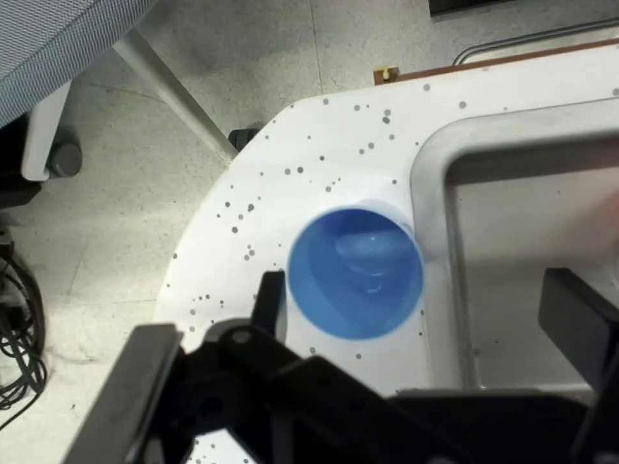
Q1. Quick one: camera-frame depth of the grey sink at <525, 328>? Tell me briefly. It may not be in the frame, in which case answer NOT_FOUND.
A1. That's 27.8 centimetres.

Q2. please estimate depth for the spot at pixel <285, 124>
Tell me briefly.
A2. Close to 23.5 centimetres.

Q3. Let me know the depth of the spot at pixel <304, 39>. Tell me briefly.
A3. The depth is 78.1 centimetres.

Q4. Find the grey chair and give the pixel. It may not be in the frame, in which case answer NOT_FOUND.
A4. <9, 64>

